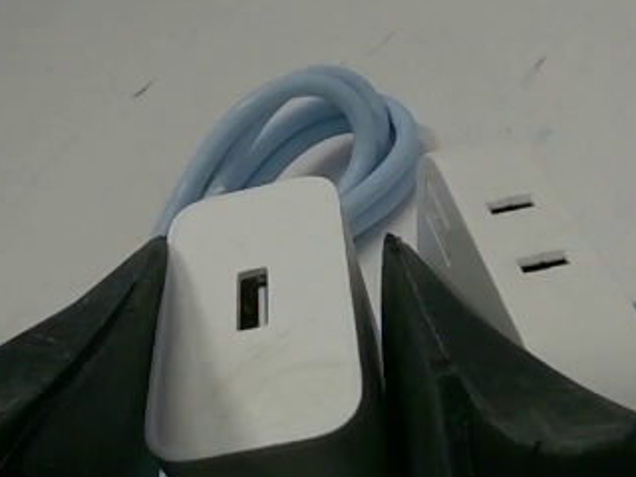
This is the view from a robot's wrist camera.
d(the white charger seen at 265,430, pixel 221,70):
27.5 cm.
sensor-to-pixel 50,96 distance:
41.0 cm.
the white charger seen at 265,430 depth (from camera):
11.1 cm.
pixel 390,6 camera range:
34.4 cm.
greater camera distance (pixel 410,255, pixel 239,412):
Pixel 410,255.
